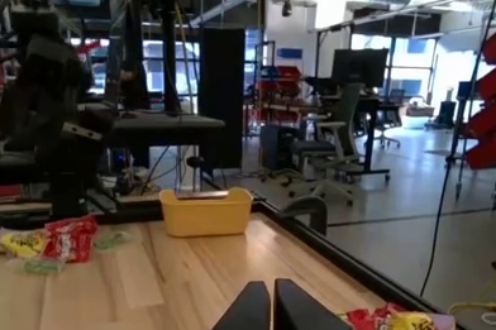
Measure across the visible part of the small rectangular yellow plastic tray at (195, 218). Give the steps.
True span ~ 14.0 cm
Opposite edges: (164, 214), (250, 210)
Apparent span = sqrt((250 - 164)**2 + (214 - 210)**2) = 86 px
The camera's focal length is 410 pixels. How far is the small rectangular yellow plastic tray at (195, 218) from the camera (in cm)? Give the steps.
Distance from the camera = focal length * true span / apparent span = 410 * 14.0 / 86 = 66.7 cm
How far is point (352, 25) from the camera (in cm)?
482.0
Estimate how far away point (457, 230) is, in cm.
324.5
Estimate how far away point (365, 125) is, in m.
4.212
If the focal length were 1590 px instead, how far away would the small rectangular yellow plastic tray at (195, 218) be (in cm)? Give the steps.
Distance from the camera = focal length * true span / apparent span = 1590 * 14.0 / 86 = 258.8 cm
